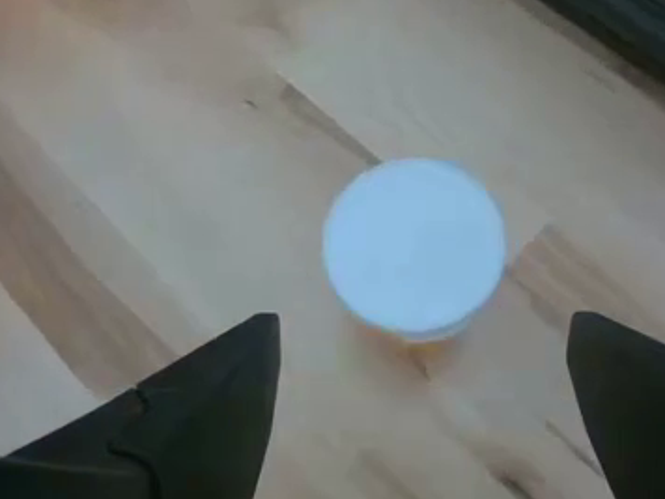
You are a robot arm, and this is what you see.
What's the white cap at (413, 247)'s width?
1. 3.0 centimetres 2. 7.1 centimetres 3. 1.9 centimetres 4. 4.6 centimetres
4. 4.6 centimetres

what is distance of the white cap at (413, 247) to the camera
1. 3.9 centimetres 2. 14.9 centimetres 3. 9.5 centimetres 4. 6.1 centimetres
2. 14.9 centimetres

